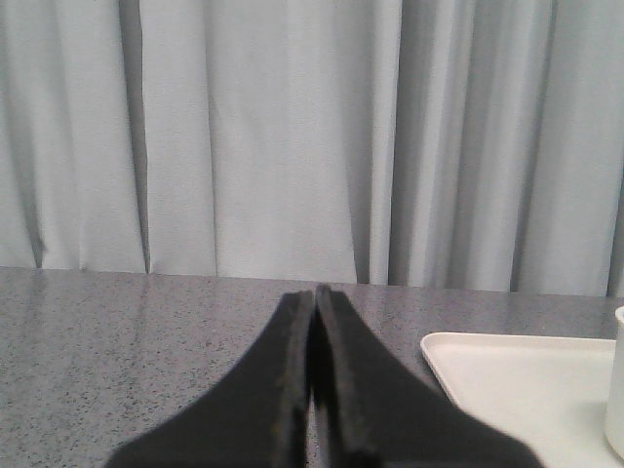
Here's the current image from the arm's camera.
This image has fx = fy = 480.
> distance from camera to the spot at <430, 82>?
Roughly 25.1 inches.
> i need the depth for the spot at <3, 364>
It's 14.8 inches away.
> Is it the case that the spot at <368, 204> lies farther from the camera than the spot at <527, 376>? Yes or no?
yes
> Could you estimate how far the spot at <383, 32> is from the camera?
Its depth is about 23.9 inches.
> depth of the spot at <16, 62>
Maybe 23.4 inches.
> Where along the depth axis is the spot at <53, 411>, counting from the camera?
12.5 inches, roughly.
> Calculate the distance from the spot at <53, 411> to the spot at <16, 62>.
About 18.2 inches, straight-line.
